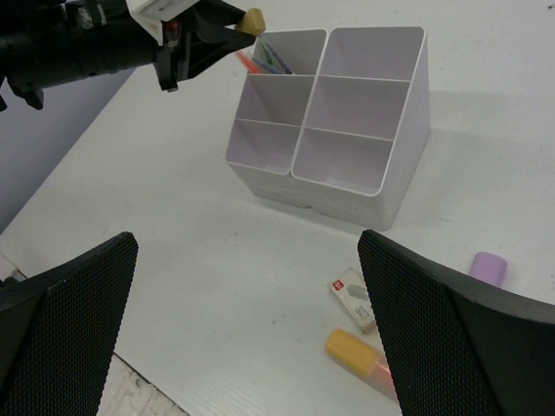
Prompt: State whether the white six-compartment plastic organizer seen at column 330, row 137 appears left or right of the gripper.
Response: Right.

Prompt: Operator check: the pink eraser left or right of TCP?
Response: Right.

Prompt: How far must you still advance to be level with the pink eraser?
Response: Around 6.8 cm.

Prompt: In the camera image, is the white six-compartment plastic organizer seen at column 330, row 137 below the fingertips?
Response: No.

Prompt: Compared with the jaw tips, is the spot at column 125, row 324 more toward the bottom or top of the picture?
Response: Bottom.

